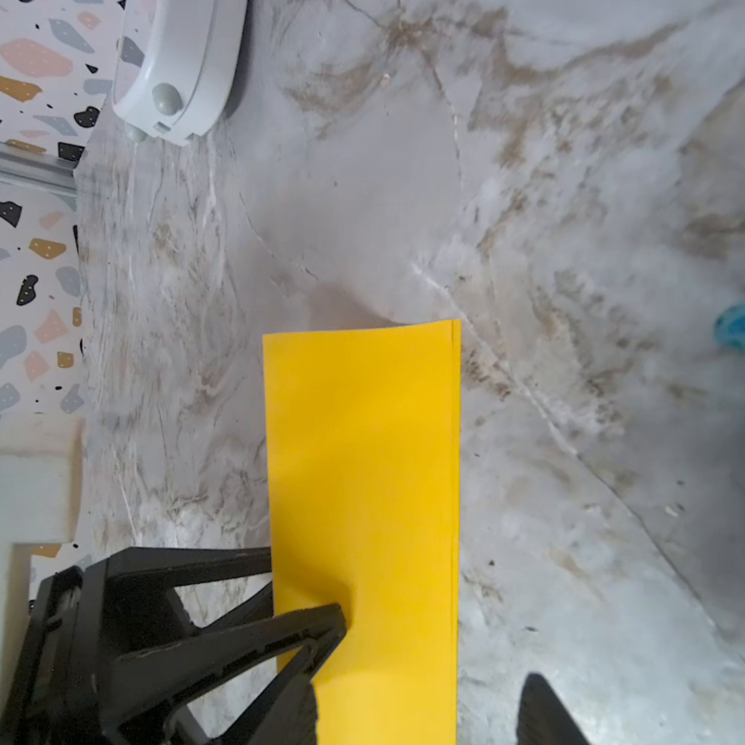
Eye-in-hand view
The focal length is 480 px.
Where is the bright yellow-orange creased paper plane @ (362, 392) relative to my fingertips, in my own frame?

left by 18 millimetres, then up by 18 millimetres, then forward by 101 millimetres

